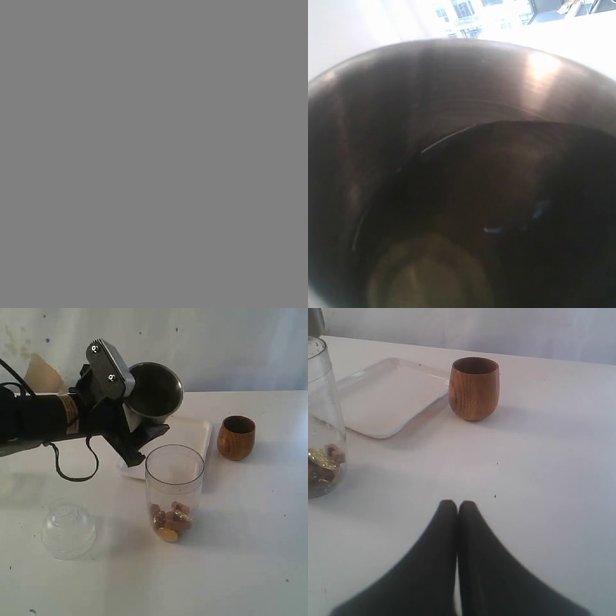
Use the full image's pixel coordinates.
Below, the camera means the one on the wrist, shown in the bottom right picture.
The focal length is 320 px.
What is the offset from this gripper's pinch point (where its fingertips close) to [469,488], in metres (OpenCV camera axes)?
(0.010, 0.002, 0.236)

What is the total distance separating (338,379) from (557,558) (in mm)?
481

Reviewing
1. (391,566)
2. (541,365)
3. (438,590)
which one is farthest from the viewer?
(541,365)

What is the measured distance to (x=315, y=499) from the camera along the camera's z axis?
338mm

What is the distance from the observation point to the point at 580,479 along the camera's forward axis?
37.6 centimetres

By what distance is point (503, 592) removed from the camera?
6.4 centimetres

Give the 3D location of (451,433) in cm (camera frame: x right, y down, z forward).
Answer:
(-1.4, -4.0, 44.6)

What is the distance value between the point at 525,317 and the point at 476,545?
2.319 feet

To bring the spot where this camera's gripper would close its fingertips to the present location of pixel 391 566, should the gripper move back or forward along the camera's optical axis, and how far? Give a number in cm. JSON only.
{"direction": "forward", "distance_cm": 15.6}

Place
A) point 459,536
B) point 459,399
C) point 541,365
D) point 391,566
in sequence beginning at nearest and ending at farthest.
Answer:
point 459,536
point 391,566
point 459,399
point 541,365

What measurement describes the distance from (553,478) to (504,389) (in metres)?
0.245

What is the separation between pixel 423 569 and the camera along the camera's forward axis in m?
0.074

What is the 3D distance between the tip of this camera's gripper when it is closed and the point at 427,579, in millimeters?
53

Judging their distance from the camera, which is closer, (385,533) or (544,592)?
(544,592)

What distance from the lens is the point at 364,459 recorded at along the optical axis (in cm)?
39.4

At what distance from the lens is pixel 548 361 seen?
0.688 meters

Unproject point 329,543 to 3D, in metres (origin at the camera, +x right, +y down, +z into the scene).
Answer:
(-0.122, 0.075, 0.295)

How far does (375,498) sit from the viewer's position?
342 millimetres

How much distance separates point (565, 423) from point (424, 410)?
215 mm

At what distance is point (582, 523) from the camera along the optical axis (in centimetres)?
32.3

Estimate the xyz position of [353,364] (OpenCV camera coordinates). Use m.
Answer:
(-0.219, -0.199, 0.632)

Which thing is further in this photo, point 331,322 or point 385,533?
point 331,322

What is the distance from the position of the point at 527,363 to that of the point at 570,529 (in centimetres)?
45.0

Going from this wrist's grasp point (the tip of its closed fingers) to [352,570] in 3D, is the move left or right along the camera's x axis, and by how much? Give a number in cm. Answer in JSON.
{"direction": "left", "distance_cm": 9.3}

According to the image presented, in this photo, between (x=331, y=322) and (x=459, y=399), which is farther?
(x=331, y=322)

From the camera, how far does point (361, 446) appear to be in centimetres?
41.4

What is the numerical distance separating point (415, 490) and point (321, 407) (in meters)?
0.132
